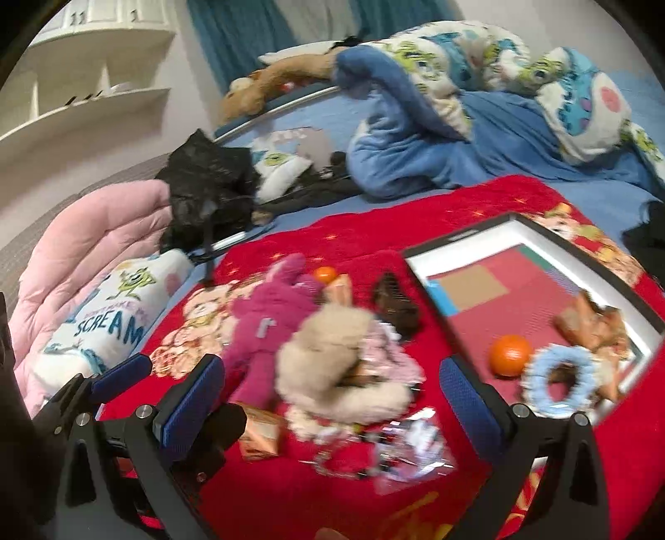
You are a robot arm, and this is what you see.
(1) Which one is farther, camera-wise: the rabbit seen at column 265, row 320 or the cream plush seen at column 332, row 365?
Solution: The rabbit.
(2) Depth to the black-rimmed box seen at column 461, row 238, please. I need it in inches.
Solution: 13.5 inches.
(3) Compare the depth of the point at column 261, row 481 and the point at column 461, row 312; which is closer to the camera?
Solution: The point at column 261, row 481.
